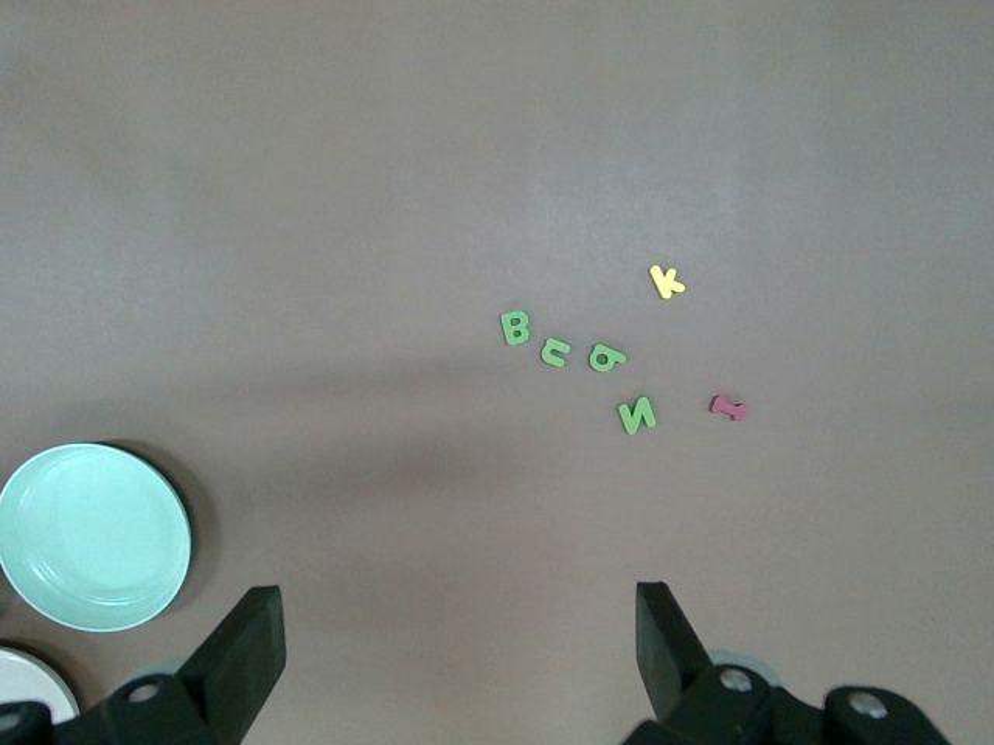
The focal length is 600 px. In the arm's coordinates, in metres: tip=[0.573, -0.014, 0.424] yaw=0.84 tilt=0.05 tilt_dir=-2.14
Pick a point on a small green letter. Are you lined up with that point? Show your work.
Small green letter: at (516, 322)
Going straight down, the gripper lands at: (507, 381)
Error right in the image: about 0.009 m
Error up in the image: about 0.058 m
Image right, in the arm's axes = (cos(yaw), sin(yaw)) = (cos(0.84), sin(0.84)) = (0.667, 0.745)
Image up, in the arm's axes = (-sin(yaw), cos(yaw)) = (-0.745, 0.667)
Move = error right * image right + error up * image up = 0.009 * (0.667, 0.745) + 0.058 * (-0.745, 0.667) = (-0.037, 0.045) m
New position = tip + move = (0.573, -0.014) + (-0.037, 0.045) = (0.536, 0.031) m
Distance to move = sqrt((-0.037)^2 + 0.045^2) = 0.058 m
Lined up (within 0.02 m)? 0.058 >= 0.02, so no
